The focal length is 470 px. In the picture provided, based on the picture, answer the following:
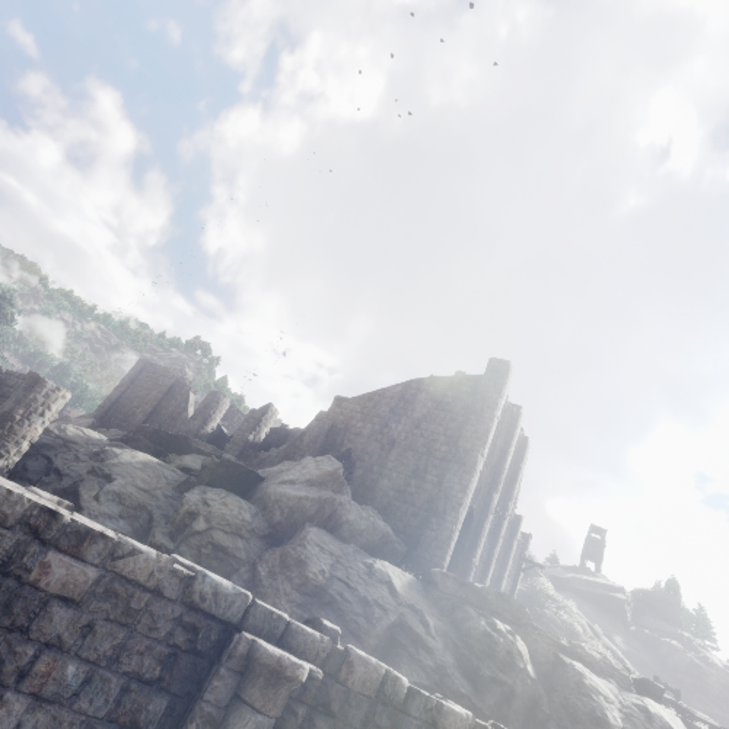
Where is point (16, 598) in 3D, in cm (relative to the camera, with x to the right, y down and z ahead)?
(-372, 253, 543)

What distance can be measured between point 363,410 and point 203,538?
1399 centimetres

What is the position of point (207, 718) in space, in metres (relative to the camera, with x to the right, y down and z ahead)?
(-1.76, 4.04, 5.67)

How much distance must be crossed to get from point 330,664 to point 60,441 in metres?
22.7

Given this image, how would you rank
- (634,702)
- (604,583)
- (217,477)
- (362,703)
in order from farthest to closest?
(604,583)
(217,477)
(634,702)
(362,703)

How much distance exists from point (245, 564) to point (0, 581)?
12.8 metres

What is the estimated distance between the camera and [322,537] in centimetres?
1785

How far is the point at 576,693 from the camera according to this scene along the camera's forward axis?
16192mm

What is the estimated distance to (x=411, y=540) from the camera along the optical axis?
77.9 ft

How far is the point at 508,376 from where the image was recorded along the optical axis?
27105 millimetres

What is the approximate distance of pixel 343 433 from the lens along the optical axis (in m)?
29.2

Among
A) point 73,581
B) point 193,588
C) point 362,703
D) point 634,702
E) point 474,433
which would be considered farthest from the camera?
point 474,433

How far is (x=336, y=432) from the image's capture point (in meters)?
29.4

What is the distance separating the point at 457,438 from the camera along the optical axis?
26.1 metres

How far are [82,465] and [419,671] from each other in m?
16.5

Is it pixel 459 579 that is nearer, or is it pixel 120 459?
pixel 459 579

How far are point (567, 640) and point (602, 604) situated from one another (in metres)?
61.9

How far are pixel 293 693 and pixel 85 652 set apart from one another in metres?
2.45

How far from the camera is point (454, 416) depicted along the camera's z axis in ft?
88.3

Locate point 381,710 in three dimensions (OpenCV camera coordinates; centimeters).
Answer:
(27, 492, 690)

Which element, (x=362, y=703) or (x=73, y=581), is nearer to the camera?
(x=73, y=581)

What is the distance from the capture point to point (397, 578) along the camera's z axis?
17.8 metres

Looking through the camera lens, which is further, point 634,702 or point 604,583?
point 604,583
